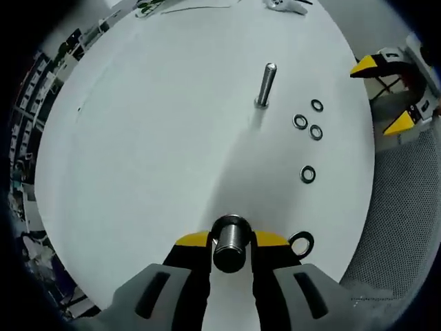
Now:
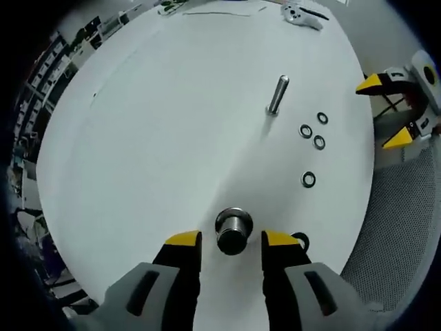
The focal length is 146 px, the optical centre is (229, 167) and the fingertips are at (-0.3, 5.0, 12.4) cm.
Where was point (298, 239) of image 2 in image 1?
[301, 239]
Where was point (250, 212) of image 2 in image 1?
[247, 218]
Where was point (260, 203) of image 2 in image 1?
[257, 203]
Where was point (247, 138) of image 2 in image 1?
[237, 136]
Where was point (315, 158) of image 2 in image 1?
[313, 150]
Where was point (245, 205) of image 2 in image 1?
[242, 207]
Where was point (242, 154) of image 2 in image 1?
[234, 153]
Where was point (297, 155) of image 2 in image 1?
[293, 148]
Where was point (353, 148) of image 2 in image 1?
[352, 135]
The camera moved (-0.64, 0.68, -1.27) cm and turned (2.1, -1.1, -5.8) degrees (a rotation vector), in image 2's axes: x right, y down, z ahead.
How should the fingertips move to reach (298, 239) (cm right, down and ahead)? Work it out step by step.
Match in image 1: (301, 239)
Lens distortion: large, but it has little effect on this depth
Corrected for the turn = (301, 239) rotated by (-2.1, 1.1, 5.8) degrees = (298, 254)
Disparity in y = 254 - 239 = 15 px
Pixels from centre = 254 - 167 = 87 px
Depth = (focal length * move down - pixels from centre * move ahead) / disparity = (146 * 0.68 - 87 * (-1.27)) / 15 = (99.28 - (-110.49)) / 15 = 209.77 / 15 = 14.0 cm
Right of the camera: about 8.0 cm
Down from the camera: about 8.3 cm
Offset = (right, down, depth) - fingertips = (8.0, 8.3, 14.0) - (-0.3, 5.0, 12.4) = (8.3, 3.3, 1.6) cm
If I closed now, would that point be between the fingertips? no
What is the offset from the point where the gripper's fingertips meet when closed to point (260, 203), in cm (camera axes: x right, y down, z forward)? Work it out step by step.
Match in image 1: (257, 203)
Lens distortion: small
Corrected for the turn = (257, 203) rotated by (-2.1, 1.1, 5.8) degrees = (256, 212)
Disparity in y = 212 - 203 = 9 px, too small to triangulate
Depth: about 15.0 cm
Right of the camera: about 3.3 cm
Down from the camera: about 3.8 cm
Offset = (right, down, depth) - fingertips = (3.3, 3.8, 15.0) - (-0.3, 5.0, 12.4) = (3.6, -1.2, 2.6) cm
If I closed now, would that point be between the fingertips? no
